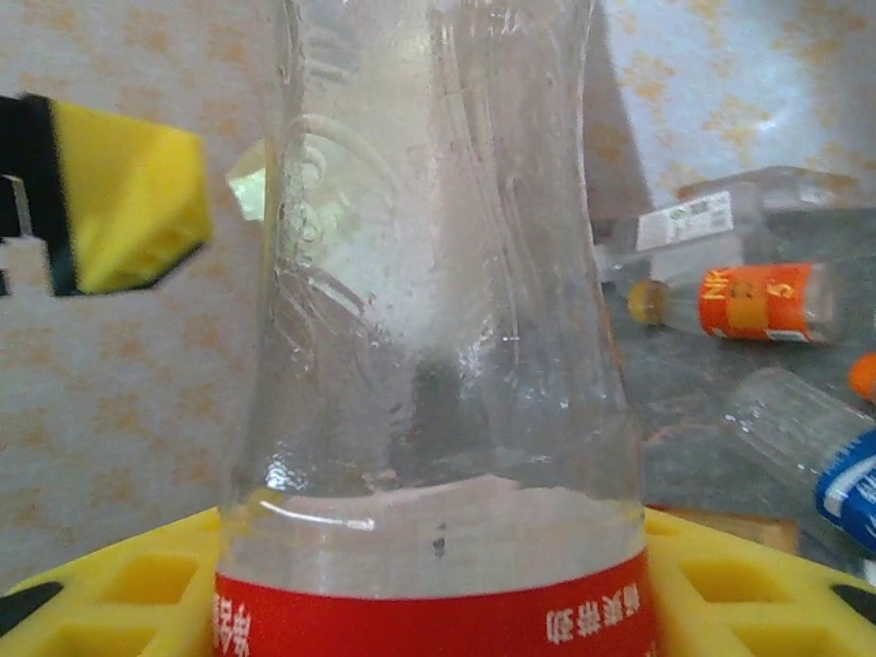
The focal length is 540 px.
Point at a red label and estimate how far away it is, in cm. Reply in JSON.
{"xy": [597, 615], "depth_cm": 5.0}
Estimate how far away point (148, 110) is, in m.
0.642
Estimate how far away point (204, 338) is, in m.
0.716
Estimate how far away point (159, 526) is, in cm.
71.0
